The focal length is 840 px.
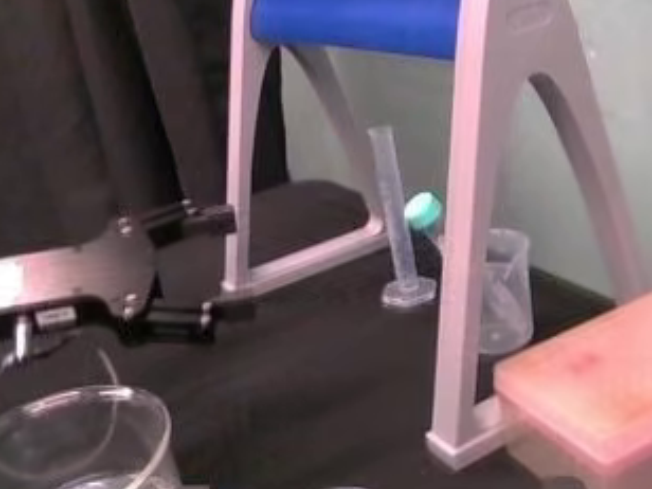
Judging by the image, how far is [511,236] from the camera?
543 mm

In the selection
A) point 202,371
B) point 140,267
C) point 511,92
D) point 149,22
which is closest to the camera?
point 511,92

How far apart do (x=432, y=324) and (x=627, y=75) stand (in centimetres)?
40.9

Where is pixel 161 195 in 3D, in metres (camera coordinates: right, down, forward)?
(-0.225, -0.068, 1.145)

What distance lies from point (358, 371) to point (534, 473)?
153 mm

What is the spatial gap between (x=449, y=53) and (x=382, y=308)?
0.257 metres

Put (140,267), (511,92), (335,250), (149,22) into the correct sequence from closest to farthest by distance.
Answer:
(511,92) < (140,267) < (335,250) < (149,22)

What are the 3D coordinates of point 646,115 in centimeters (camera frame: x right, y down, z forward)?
(32.3, -13.1, 83.4)

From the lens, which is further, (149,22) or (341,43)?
(149,22)

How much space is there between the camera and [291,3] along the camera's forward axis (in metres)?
0.564

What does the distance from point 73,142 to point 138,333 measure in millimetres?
799

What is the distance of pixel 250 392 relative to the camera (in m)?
0.553

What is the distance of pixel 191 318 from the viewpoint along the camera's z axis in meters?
0.450

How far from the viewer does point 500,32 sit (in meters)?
0.386

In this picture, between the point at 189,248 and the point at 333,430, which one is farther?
the point at 189,248

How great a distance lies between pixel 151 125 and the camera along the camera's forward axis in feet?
3.663

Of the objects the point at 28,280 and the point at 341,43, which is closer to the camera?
the point at 28,280

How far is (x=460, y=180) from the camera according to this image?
0.408m

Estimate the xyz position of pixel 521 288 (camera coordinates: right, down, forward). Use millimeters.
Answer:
(124, 28, 531)

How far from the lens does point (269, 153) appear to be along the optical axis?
53.60 inches

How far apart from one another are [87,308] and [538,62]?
0.273 meters

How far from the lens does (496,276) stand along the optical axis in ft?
1.691

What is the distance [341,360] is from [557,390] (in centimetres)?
19.4
